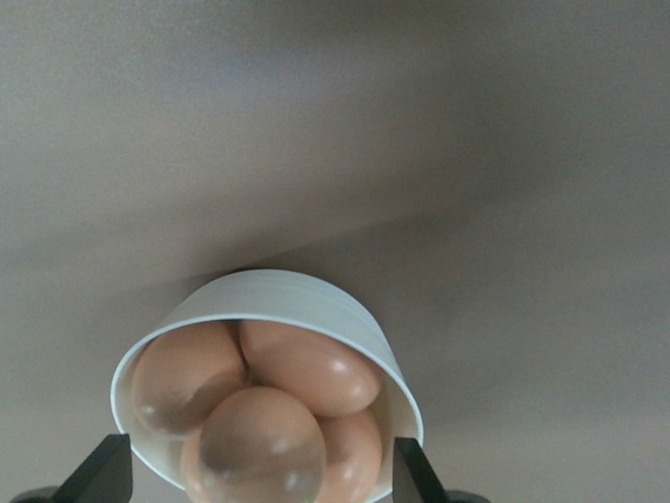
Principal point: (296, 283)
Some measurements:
Tell me the x, y and z of the brown egg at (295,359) as seen from the camera, in cm, with x right, y down, z forward.
(0.0, 2.5, 15.2)

